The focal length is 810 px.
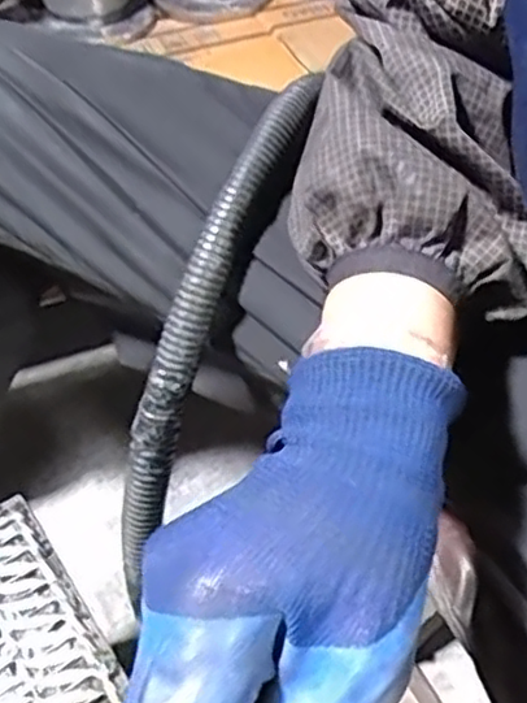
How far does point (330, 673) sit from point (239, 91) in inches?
12.87

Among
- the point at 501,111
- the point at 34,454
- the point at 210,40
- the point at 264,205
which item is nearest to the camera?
the point at 501,111

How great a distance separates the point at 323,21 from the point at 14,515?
826 millimetres

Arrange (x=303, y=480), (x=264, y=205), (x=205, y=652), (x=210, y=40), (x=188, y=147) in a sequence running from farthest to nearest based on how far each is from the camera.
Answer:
(x=210, y=40)
(x=188, y=147)
(x=264, y=205)
(x=303, y=480)
(x=205, y=652)

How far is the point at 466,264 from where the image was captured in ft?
0.940

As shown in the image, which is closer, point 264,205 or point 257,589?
point 257,589

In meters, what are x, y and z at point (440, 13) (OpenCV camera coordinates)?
(0.066, -0.125, 0.289)

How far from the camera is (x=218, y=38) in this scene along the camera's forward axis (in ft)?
3.726

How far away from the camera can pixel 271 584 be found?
22.0cm

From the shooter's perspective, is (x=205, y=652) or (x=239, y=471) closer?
(x=205, y=652)

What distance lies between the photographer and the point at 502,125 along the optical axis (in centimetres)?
30.2

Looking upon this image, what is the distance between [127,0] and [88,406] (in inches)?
24.67

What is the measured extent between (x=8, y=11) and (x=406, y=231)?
43.63 inches

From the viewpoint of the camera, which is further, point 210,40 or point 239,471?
point 210,40

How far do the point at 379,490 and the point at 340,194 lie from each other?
10.9 cm

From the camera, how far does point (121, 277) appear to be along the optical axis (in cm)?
41.9

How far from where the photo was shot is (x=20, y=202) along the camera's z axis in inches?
17.30

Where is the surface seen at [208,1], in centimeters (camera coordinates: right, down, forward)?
(-8.0, -50.6, 114.9)

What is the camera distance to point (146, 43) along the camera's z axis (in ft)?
3.657

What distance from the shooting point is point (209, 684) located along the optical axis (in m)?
0.214

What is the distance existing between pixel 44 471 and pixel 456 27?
60.7 cm

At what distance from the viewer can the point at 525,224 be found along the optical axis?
0.300m

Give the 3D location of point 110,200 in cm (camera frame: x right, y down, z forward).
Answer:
(-7.7, -7.6, 41.2)
